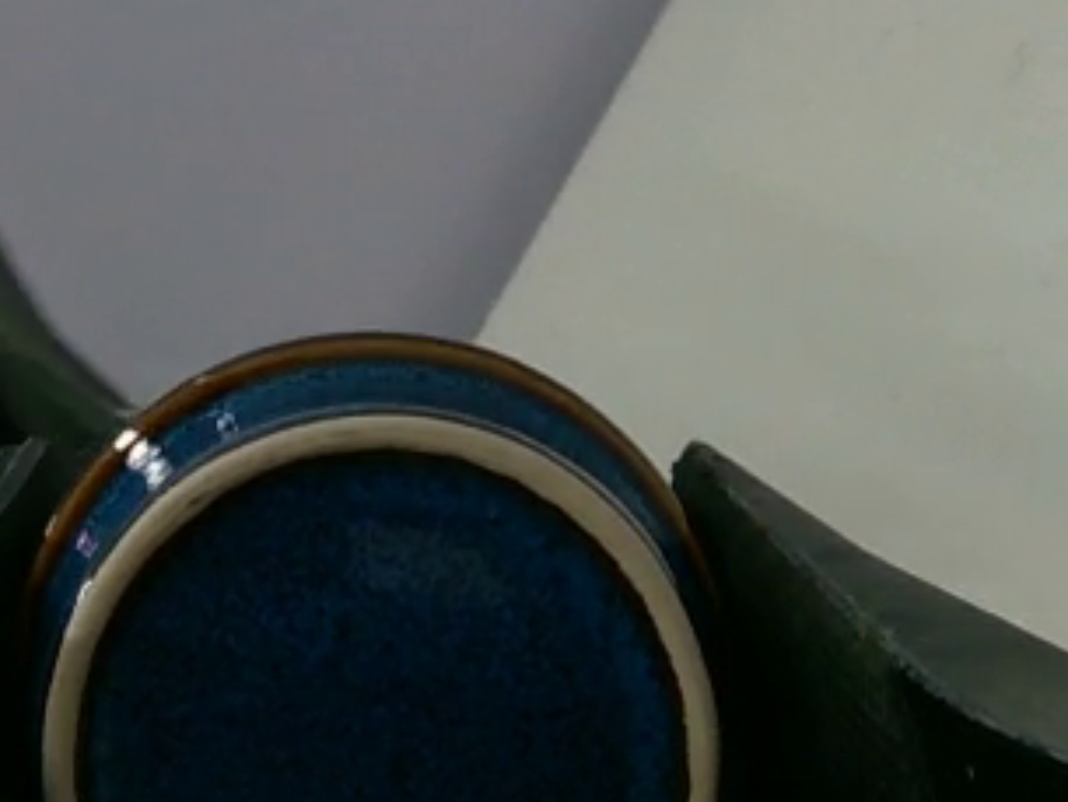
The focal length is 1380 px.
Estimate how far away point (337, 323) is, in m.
0.845
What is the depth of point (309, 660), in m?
0.102
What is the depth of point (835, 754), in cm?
9.2
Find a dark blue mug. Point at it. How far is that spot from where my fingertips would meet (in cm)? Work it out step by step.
Where the fingertips would meet: at (368, 436), depth ≈ 14.9 cm
Dark blue mug: at (379, 723), depth ≈ 10.2 cm
Forward = object depth - fingertip depth = 10.2 - 14.9 = -4.7 cm
Right of the fingertips ≈ 0.1 cm
Down from the fingertips ≈ 1.6 cm
Distance = √(forward² + right² + down²) = √((-4.7)² + 0.1² + 1.6²) = 5.0 cm
